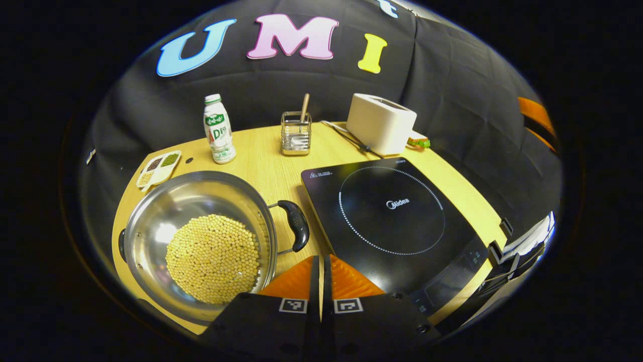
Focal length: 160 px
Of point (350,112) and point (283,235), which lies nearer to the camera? point (283,235)
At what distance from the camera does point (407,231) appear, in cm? 20.2
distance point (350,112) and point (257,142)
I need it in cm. 33.4
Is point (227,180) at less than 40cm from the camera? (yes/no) Yes
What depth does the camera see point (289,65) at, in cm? 46.6
